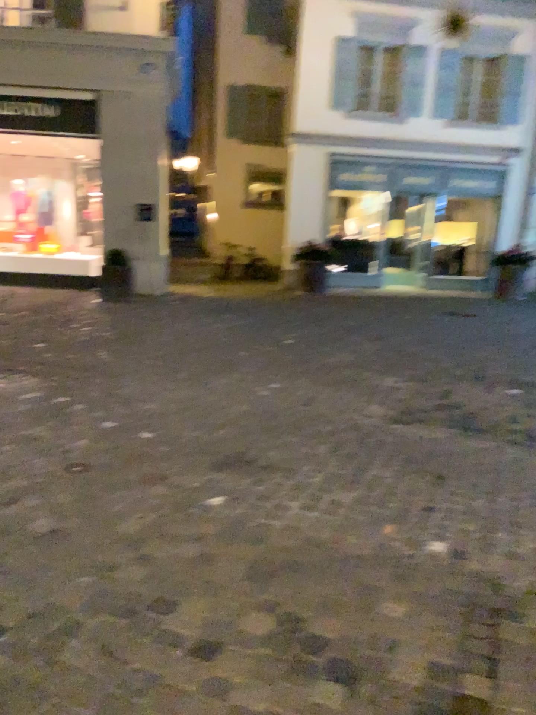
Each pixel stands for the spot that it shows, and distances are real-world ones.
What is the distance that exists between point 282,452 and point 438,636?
1.62 meters

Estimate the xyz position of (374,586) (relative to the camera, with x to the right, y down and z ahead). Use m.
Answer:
(0.40, 0.88, 2.22)

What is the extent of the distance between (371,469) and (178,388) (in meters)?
1.88

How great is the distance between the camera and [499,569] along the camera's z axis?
2354 mm

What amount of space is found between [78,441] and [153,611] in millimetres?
1658

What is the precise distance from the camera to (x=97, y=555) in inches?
92.0

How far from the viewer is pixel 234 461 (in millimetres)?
3314

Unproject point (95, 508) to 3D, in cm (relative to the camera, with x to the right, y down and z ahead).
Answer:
(-78, 72, 270)

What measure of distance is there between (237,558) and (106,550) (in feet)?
1.73

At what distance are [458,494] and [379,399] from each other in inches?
65.8

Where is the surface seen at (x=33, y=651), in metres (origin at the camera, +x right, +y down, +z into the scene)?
(-0.73, 0.94, 1.85)

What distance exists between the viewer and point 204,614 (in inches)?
79.8

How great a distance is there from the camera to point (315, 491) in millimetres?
2982

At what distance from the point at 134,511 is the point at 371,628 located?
119 cm

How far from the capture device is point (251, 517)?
8.84 feet

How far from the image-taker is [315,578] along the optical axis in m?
2.25

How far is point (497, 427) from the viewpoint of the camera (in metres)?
4.18

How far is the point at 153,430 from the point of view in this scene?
146 inches
